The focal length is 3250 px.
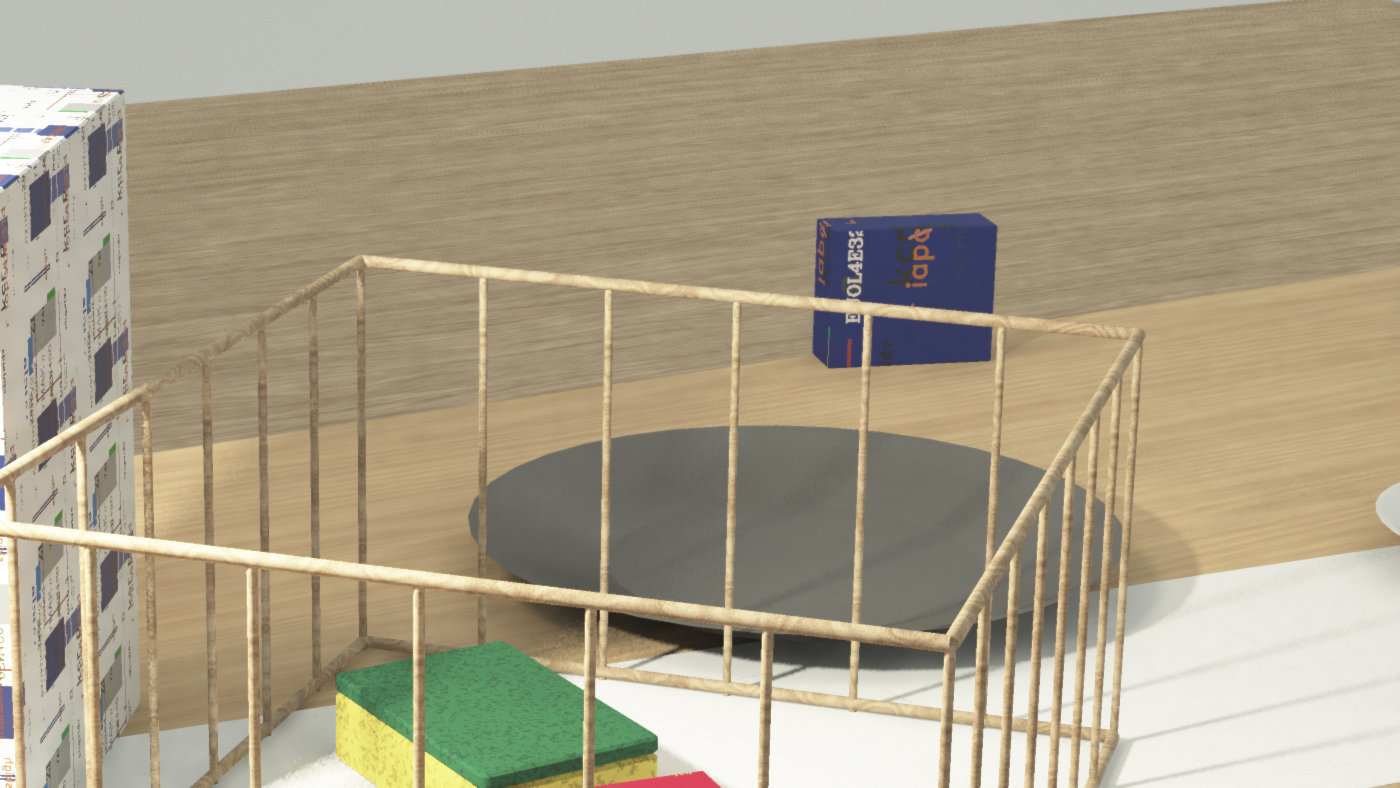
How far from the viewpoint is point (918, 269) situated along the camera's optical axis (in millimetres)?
1616

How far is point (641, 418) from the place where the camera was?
1529mm

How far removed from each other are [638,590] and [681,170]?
4.104 meters

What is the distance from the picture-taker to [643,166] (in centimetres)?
538.9

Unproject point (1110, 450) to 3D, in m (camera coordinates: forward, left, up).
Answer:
(1.078, -0.136, -0.019)

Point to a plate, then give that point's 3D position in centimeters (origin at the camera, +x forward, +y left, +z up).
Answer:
(782, 524), at (137.0, -3.5, -5.5)

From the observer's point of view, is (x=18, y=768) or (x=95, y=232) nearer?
(x=18, y=768)

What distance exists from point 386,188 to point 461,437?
3.728 metres

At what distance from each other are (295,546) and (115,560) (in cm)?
22.2

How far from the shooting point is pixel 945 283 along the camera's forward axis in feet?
5.321

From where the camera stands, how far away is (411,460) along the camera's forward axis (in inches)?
57.39

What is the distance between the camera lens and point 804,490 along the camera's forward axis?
4.608 feet

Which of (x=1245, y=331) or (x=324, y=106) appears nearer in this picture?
(x=1245, y=331)

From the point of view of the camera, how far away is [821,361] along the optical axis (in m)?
1.629

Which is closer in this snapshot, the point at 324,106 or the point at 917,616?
the point at 917,616

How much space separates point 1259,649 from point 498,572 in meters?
0.305

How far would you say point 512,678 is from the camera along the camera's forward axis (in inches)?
43.91

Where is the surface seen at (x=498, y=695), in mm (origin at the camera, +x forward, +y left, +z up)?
(1100, 68, -102)
